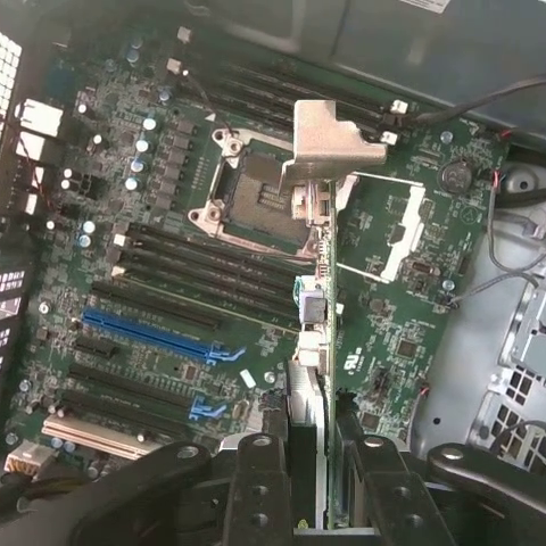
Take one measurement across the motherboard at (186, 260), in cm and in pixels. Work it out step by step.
Physical span ~ 29.0 cm
Edge pixels: (38, 217), (440, 335)
Span in pixels = sqrt((440 - 38)**2 + (335 - 217)**2) = 419 px
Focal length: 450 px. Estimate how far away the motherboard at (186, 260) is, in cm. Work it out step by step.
Distance from the camera = focal length * physical span / span in pixels = 450 * 29.0 / 419 = 31.1 cm
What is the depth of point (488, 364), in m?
0.337
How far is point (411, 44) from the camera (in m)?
0.235
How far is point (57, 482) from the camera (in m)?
0.306
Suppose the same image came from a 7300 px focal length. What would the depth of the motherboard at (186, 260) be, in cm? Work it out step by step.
Distance from the camera = focal length * physical span / span in pixels = 7300 * 29.0 / 419 = 505.3 cm
